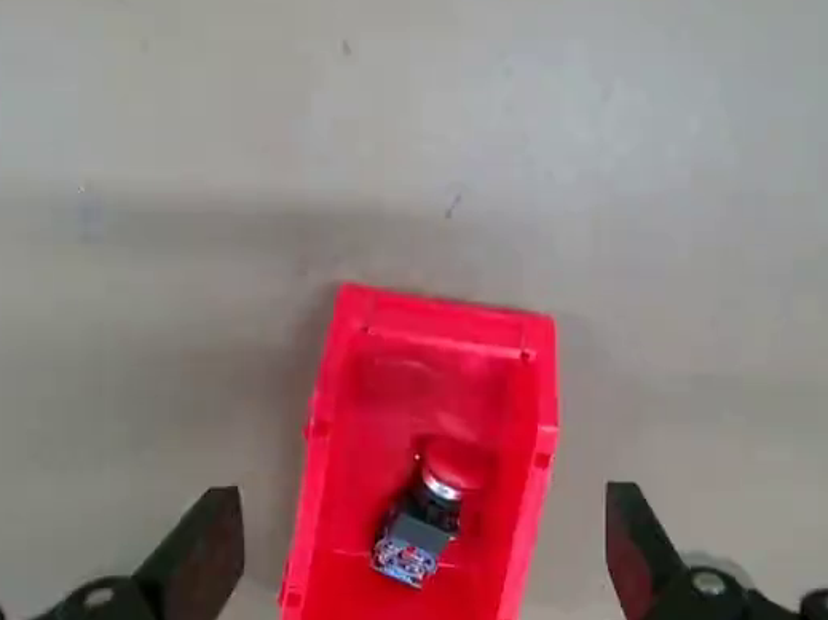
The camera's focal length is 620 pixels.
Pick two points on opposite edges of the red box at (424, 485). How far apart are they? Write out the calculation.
True span ≈ 11.0 cm
Edges: (305, 466), (541, 504)
Span in the image = sqrt((541 - 305)^2 + (504 - 466)^2) = 239 px
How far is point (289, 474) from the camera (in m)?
0.36
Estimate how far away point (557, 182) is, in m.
0.34
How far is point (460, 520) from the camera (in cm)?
35.5
